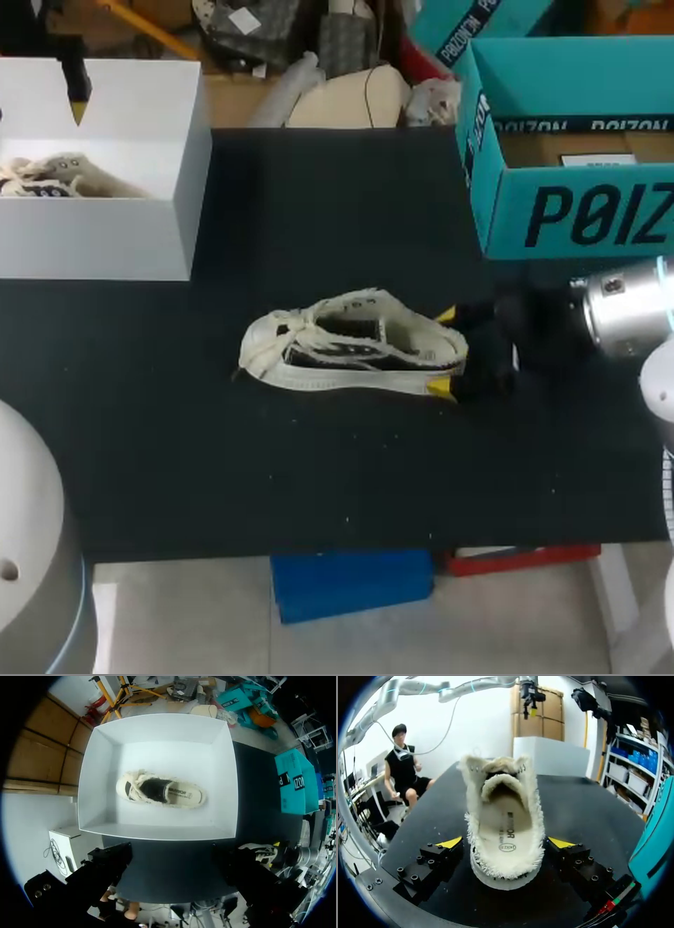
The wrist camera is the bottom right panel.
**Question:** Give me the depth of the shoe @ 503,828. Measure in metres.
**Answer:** 0.127 m

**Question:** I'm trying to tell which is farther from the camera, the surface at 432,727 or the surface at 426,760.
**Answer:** the surface at 426,760

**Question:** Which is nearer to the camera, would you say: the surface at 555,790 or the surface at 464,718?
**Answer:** the surface at 555,790

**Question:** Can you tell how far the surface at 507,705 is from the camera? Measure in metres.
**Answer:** 1.124 m

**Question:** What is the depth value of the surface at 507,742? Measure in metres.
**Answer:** 1.408 m

